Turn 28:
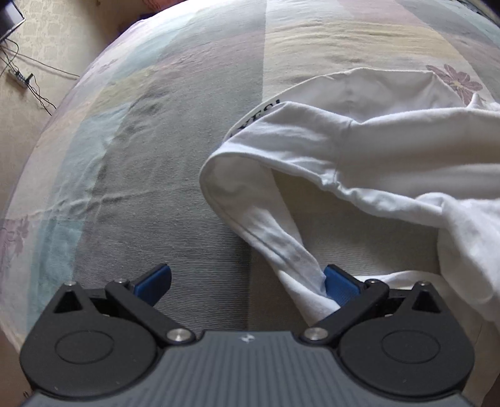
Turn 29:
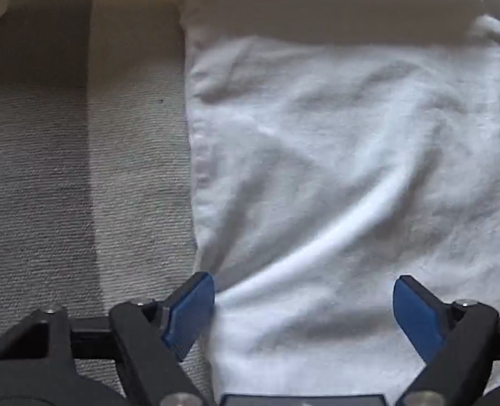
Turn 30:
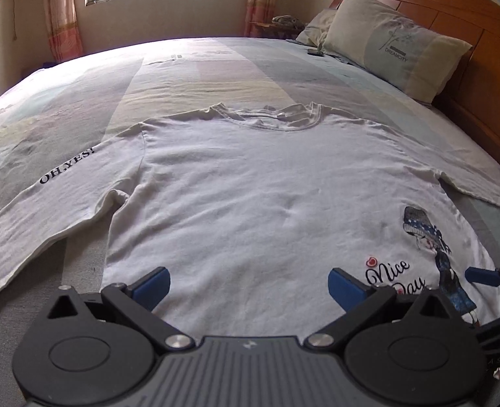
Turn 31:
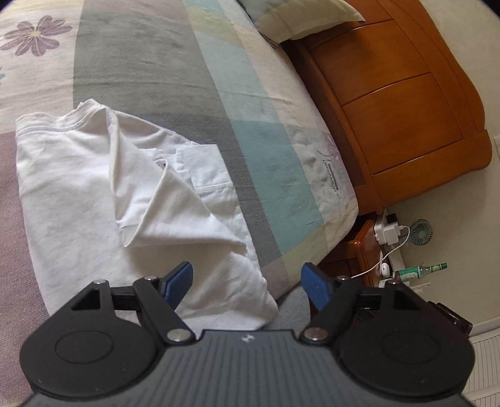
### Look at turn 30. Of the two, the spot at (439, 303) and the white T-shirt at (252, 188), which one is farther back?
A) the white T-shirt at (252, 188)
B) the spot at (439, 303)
A

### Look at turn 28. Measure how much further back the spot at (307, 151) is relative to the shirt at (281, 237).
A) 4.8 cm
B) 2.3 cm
B

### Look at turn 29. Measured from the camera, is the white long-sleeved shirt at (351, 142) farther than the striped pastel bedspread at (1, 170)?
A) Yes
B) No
A

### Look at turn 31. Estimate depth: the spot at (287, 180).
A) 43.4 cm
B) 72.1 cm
A

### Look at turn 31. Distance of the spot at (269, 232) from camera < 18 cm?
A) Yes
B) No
B

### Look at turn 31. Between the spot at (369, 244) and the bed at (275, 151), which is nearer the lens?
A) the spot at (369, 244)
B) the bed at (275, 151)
B

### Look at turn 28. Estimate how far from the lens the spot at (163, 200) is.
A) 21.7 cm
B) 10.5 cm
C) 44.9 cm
A

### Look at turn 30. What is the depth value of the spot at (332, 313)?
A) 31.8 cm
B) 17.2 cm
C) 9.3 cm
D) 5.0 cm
B

